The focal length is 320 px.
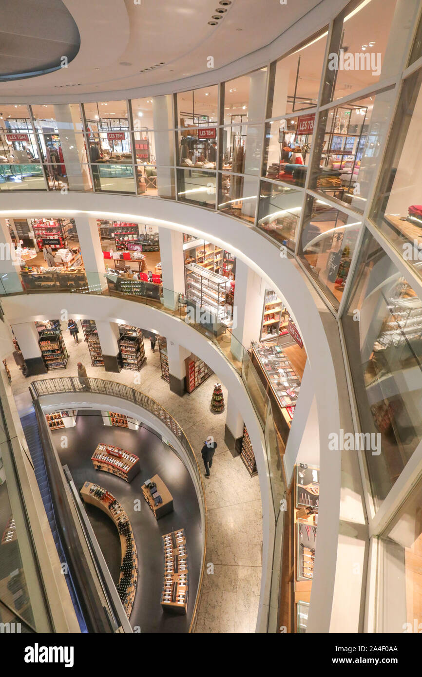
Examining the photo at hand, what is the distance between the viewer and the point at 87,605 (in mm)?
3934

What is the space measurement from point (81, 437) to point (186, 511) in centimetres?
561

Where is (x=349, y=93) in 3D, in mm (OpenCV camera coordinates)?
(1197, -2118, 2738)

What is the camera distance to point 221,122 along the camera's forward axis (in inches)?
243

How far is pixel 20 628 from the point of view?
6.43 feet

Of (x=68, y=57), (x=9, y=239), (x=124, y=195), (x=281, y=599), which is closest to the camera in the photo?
(x=281, y=599)

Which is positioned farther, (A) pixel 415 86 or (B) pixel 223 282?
(B) pixel 223 282

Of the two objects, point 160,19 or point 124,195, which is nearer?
point 160,19

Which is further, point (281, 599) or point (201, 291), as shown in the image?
point (201, 291)

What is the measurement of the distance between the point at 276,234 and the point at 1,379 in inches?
187

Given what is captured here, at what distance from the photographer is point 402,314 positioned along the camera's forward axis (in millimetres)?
1614

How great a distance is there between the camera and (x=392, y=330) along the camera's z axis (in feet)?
5.67

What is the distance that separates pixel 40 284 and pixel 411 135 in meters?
11.0

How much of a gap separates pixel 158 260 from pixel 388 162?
1395cm

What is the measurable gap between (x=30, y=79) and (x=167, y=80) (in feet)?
8.95

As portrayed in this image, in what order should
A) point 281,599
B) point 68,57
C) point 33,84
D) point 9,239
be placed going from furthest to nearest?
point 9,239, point 33,84, point 68,57, point 281,599

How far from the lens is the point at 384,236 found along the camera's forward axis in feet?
5.99

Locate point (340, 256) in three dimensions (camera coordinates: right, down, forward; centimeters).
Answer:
(118, -75, 289)

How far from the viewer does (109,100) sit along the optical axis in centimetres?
834

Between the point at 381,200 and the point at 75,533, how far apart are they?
19.5ft

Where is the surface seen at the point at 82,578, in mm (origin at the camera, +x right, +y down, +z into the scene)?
(-1724, 3222, 4258)

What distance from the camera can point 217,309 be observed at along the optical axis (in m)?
9.27

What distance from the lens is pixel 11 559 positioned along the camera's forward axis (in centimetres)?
224
